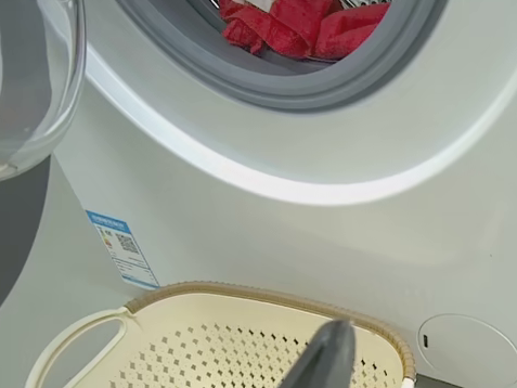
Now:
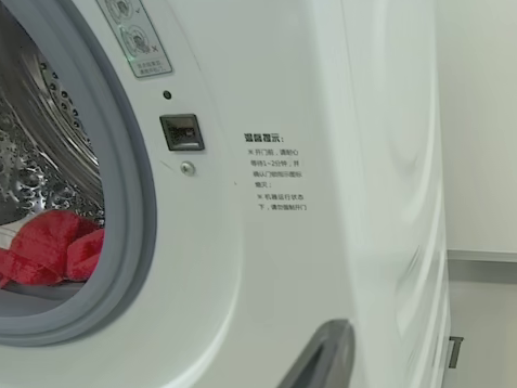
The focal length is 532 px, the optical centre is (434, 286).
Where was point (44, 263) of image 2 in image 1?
[300, 33]
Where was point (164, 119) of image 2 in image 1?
out of view
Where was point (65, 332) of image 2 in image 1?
[322, 97]
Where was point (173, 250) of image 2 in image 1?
[463, 17]
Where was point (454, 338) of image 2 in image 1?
out of view
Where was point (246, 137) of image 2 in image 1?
out of view
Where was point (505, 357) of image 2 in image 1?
out of view
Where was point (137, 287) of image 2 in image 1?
[409, 57]
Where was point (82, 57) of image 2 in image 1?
out of view
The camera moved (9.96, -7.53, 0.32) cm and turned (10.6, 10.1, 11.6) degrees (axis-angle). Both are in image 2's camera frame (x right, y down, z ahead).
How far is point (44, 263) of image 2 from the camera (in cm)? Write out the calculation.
Same point in image 1: (300, 33)
Lens distortion: too large to triangulate
Depth ≈ 42.9 cm
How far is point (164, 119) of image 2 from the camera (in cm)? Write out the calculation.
Same point in image 1: out of view, so can't triangulate
Depth ≈ 29.3 cm
